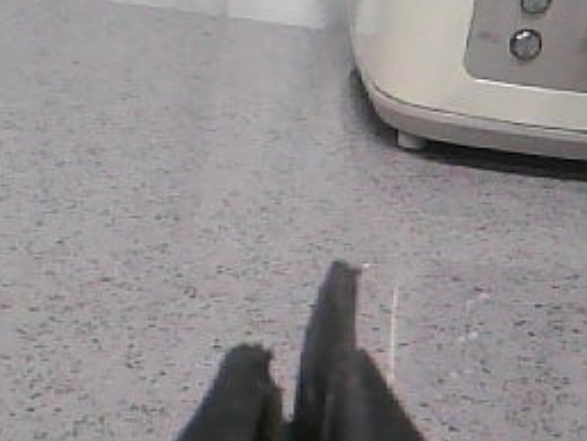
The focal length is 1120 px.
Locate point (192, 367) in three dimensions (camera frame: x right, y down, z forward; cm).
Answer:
(-2.9, 4.2, 32.5)

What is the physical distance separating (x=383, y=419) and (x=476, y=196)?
0.399m

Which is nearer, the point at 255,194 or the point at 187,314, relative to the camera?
the point at 187,314

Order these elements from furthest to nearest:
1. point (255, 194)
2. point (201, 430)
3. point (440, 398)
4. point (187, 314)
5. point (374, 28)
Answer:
point (374, 28)
point (255, 194)
point (187, 314)
point (440, 398)
point (201, 430)

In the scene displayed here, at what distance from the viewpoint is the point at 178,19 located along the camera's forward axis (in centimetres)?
73.7

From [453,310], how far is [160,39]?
358 mm

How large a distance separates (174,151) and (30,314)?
0.164 m

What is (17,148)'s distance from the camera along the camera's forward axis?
0.473 meters

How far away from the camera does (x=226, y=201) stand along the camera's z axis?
0.447 meters

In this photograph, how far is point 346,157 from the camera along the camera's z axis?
0.515 meters

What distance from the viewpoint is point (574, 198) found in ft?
1.643

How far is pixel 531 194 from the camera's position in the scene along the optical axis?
500mm

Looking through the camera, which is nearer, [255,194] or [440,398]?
[440,398]

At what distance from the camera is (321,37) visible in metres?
0.739

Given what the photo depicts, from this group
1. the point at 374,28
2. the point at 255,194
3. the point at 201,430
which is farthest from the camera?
the point at 374,28

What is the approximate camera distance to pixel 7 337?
32.9 centimetres

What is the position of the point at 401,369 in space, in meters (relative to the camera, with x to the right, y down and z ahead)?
(0.032, 0.045, 0.338)

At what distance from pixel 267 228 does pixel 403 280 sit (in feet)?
0.195

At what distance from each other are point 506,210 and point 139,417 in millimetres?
227

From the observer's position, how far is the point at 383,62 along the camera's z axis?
527mm

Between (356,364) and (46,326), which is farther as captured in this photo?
(46,326)

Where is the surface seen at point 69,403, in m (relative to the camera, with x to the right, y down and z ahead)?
(-0.059, 0.048, 0.300)
